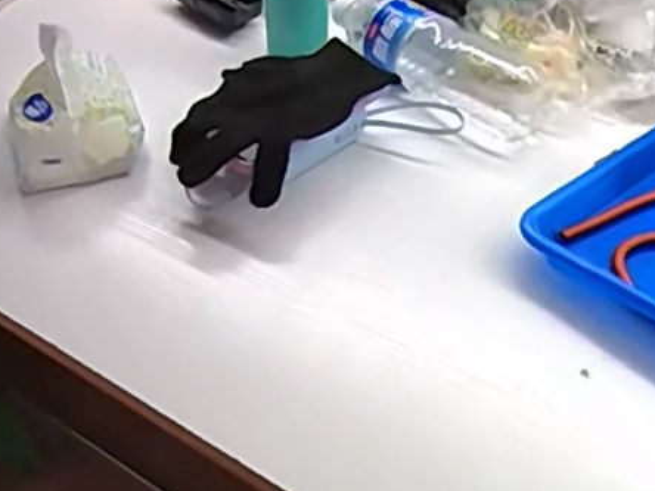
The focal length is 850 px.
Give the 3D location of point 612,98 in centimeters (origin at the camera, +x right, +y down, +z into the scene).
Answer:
(22.9, -12.1, 73.9)

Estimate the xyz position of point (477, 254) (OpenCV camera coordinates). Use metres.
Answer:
(0.100, 0.006, 0.611)

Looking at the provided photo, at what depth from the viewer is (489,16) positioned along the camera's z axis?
0.75 m

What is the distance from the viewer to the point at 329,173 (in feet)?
2.23

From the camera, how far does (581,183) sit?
62.8 cm

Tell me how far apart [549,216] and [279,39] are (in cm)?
35.9

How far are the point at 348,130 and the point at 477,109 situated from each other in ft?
0.39

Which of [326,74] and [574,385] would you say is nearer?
[574,385]

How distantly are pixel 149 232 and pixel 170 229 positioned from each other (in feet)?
0.05

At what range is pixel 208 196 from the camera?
2.081ft

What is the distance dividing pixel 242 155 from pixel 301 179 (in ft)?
0.26

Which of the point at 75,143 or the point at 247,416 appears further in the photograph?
the point at 75,143

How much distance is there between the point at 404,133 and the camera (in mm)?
694

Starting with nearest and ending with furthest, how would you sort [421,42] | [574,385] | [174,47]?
[574,385], [421,42], [174,47]

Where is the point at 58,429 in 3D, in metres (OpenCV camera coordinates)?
(-0.383, 0.261, 1.169)

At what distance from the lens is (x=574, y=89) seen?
2.369 feet

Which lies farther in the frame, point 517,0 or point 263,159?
point 517,0

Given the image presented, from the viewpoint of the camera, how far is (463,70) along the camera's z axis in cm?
75.1

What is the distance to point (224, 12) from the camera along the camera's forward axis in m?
0.87

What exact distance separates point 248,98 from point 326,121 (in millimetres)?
73

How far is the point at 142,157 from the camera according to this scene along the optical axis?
0.67 meters

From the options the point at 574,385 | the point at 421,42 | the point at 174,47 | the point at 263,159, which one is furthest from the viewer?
the point at 174,47

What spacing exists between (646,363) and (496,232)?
14.1cm
